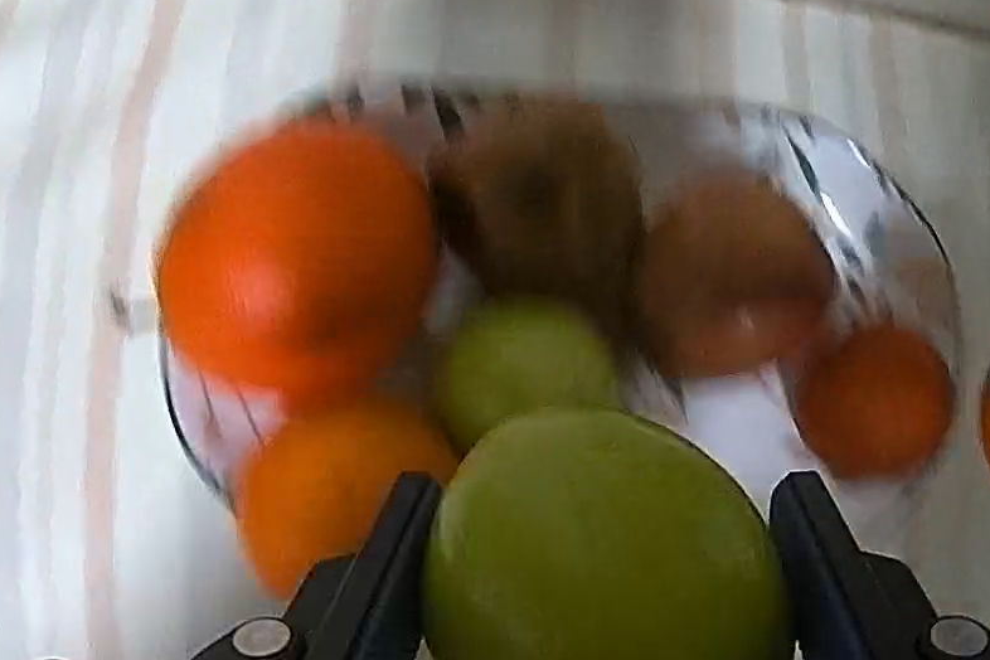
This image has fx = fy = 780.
> If an editor dragged the two together until they overlapped, respecting occlusion by depth, which of the green apple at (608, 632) or the brown fruit at (734, 286) would stay fully visible?
the green apple
> Trimming one side off the image so that the bright orange at (315, 485) is cut out, which side goes, the right or left?
left
> From the camera's spot, on which side of the bright orange at (315, 485) should I tell someone to look for the brown fruit at (734, 286), left or right?
right
